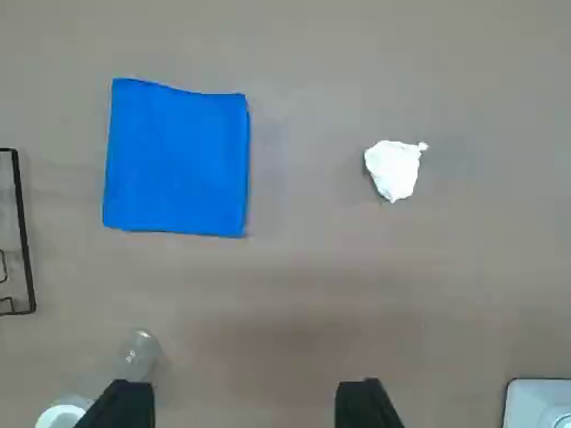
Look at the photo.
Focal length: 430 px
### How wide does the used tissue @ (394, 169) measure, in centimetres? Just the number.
6.7

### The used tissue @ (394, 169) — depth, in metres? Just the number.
0.549

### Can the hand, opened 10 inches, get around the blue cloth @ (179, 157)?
yes

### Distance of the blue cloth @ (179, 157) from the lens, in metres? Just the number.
0.547

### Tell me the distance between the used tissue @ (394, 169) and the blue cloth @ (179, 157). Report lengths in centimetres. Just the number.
27.7

